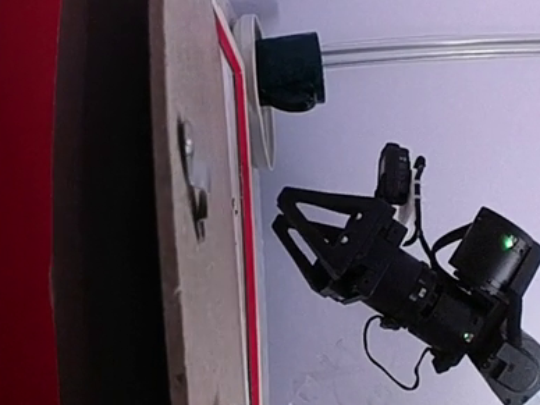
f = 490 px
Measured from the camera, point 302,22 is 67.1 cm away.
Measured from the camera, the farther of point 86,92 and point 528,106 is point 528,106.
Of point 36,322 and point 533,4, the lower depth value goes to point 36,322.
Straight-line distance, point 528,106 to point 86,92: 79.9 cm.
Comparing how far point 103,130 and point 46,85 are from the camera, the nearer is point 46,85.
